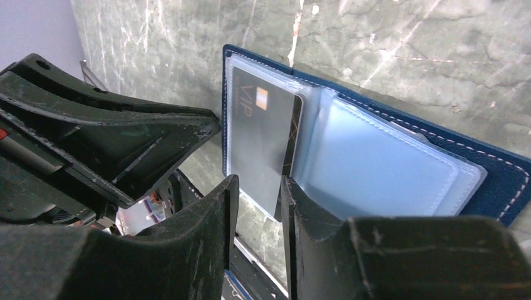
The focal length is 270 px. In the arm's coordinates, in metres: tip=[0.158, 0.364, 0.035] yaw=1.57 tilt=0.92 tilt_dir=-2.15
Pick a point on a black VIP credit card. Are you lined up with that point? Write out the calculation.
Black VIP credit card: at (266, 106)
Going straight down, the gripper lands at: (293, 167)
Gap right in the picture ≈ -0.008 m
Gap up in the picture ≈ 0.039 m
Picture right, in the arm's axes = (cos(yaw), sin(yaw)) = (cos(1.57), sin(1.57)) = (0.001, 1.000)
Picture up, in the arm's axes = (-sin(yaw), cos(yaw)) = (-1.000, 0.001)
Move = gap right × picture right + gap up × picture up = -0.008 × (0.001, 1.000) + 0.039 × (-1.000, 0.001) = (-0.039, -0.008) m
Goal = tip + move = (0.158, 0.364) + (-0.039, -0.008) = (0.119, 0.356) m
Distance to move = √((-0.039)² + (-0.008)²) = 0.040 m
Lined up (within 0.02 m)? 0.040 ≥ 0.02, so no
